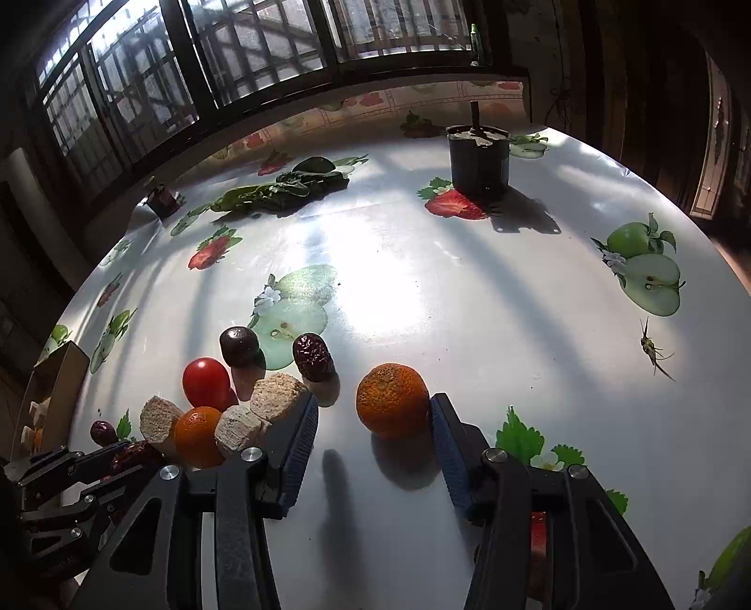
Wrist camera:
[request] What is the maximum extent of the dark date at (x=314, y=361)? Roughly is fine. Reply in plain English.
[reply] around 3 centimeters
[request] Checking: how far is the orange at (x=392, y=394) from my camera right now? Roughly is fine. Reply in plain English.
[reply] The camera is 11 centimeters from the orange at (x=392, y=394).
[request] Do you know how wide the orange at (x=392, y=394) is? Roughly is fine. Reply in plain English.
[reply] Best guess: 3 centimeters.
[request] Width across the dark date at (x=314, y=361), please. Roughly is fine. Reply in plain English.
[reply] I'd estimate 2 centimeters.
